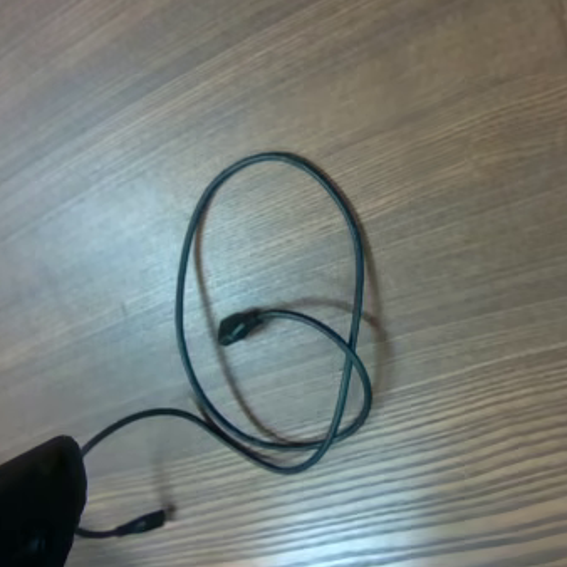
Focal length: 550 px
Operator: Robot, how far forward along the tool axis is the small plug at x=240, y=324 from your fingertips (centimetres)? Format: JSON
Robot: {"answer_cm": 28.5}
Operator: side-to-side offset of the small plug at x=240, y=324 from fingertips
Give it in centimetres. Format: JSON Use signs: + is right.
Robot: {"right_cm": -8.6}
